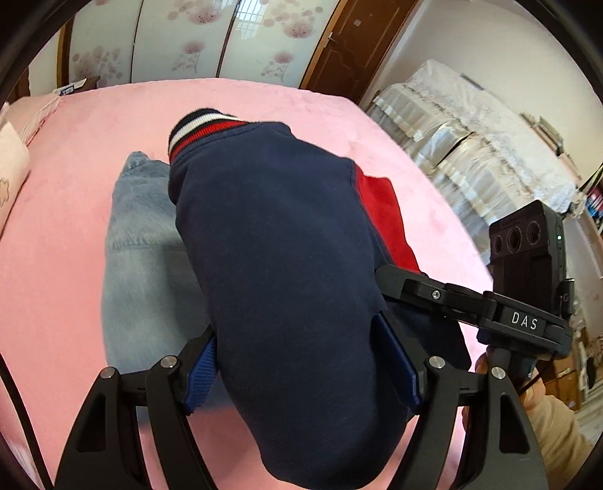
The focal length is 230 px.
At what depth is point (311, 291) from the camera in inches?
3.84

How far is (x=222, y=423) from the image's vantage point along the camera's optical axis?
9.46 inches

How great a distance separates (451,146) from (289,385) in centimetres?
157.8

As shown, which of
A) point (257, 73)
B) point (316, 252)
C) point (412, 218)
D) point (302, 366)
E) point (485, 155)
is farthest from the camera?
point (257, 73)

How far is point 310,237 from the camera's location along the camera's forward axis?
11.0 centimetres

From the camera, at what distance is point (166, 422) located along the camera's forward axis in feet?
0.14

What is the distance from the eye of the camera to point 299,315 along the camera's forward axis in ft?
0.30

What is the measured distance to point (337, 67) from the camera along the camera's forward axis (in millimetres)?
1950

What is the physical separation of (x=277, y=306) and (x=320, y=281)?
0.071 ft

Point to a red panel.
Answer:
(381, 215)

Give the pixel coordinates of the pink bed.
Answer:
(57,234)

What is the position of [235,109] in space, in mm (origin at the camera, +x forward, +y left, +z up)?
(724, 246, 552)

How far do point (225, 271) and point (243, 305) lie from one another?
0.056 ft

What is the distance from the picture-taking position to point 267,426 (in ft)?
0.26

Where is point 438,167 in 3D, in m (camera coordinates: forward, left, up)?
(1.170, -0.853, 0.541)

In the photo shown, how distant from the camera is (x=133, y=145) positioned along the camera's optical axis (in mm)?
465

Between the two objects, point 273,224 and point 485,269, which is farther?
point 485,269

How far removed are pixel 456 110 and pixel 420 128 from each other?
32.5cm

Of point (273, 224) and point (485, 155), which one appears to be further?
point (485, 155)

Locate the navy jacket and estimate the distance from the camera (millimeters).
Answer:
(286, 271), 99 millimeters
